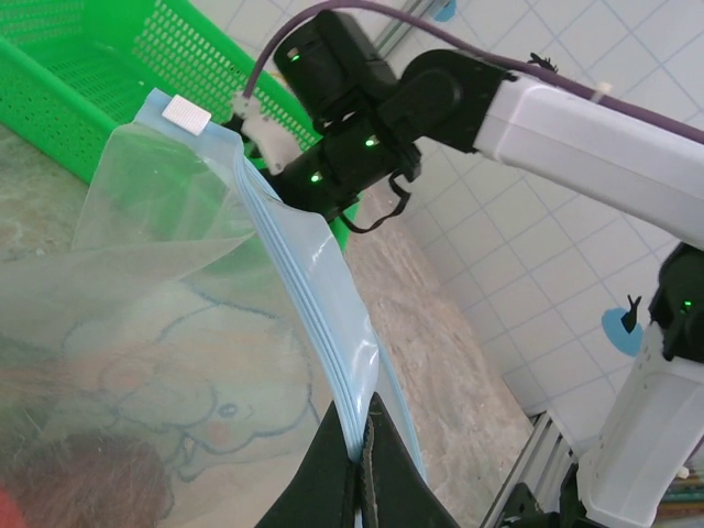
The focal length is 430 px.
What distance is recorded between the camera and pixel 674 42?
0.60 meters

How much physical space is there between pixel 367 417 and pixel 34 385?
249 mm

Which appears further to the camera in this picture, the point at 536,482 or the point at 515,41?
the point at 515,41

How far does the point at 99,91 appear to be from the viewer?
1.473 ft

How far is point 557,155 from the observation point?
0.934 ft

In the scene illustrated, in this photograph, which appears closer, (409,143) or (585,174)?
(585,174)

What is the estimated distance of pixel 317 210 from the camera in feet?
1.20

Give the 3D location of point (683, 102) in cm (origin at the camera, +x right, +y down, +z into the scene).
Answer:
(47.2, -23.1, 60.5)

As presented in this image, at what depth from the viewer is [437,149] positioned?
816 mm

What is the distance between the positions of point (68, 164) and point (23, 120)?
44 millimetres

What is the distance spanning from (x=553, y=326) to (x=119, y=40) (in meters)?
0.75

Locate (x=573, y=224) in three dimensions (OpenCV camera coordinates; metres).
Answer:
(0.363, -0.067, 0.699)

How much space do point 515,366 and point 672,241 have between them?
0.32 meters

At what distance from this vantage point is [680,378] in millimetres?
317

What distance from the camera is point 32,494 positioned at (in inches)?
8.99

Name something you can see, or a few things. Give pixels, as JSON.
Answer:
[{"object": "faint printed cartoon drawing", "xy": [210, 385]}, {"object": "clear blue-tinted plastic zip-top bag", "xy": [166, 319]}]

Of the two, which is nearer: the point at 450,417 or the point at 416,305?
the point at 450,417

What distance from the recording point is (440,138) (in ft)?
1.01
